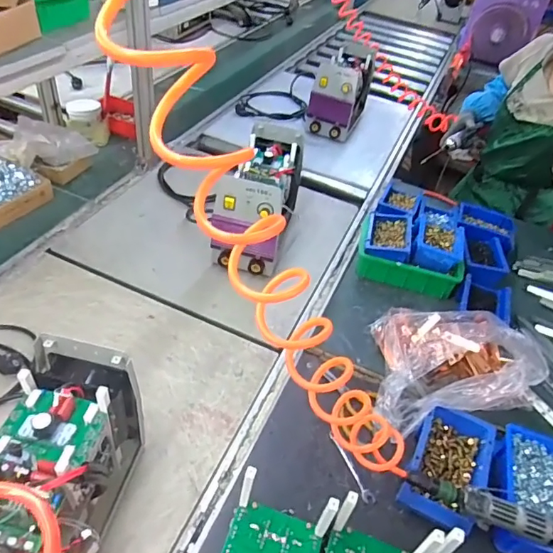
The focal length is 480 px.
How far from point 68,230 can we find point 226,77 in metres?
1.238

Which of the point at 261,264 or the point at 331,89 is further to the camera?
the point at 331,89

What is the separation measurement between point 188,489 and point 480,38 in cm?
227.3

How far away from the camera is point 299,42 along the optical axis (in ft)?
7.610

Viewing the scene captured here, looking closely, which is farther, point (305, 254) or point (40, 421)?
point (305, 254)

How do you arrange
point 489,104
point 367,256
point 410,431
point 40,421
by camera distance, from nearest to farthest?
point 40,421 → point 410,431 → point 367,256 → point 489,104

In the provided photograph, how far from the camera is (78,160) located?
1.288 metres

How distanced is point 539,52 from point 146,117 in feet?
3.426

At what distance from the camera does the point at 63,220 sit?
3.824 ft

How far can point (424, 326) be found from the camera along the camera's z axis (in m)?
0.928

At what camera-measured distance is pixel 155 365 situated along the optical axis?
90.1 centimetres

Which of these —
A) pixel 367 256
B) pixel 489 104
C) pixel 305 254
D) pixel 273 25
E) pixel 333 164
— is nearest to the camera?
pixel 367 256

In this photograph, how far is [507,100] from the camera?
1325 millimetres

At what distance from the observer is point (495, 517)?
25.97 inches

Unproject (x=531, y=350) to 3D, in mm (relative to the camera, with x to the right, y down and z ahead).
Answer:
(458, 133, 855)

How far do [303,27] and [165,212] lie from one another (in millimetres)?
1640

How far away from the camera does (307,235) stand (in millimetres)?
1251

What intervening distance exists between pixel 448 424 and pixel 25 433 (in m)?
0.652

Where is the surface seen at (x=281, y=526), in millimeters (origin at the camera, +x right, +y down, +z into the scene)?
(6, 311, 593)

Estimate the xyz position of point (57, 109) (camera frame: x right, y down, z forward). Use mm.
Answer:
(-639, -488, 1387)

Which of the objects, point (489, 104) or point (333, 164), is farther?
point (333, 164)

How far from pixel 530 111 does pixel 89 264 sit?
3.863 feet

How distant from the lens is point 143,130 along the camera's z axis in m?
1.301
